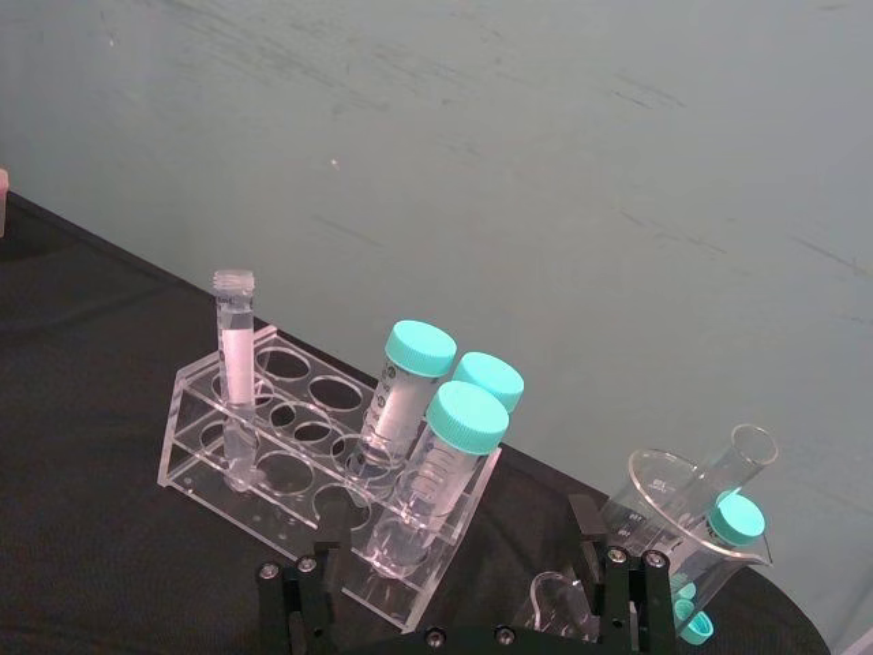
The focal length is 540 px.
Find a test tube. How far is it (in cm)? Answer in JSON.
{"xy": [235, 285], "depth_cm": 25.2}
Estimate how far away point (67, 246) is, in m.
0.45
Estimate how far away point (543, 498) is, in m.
0.39
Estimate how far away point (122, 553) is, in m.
0.25
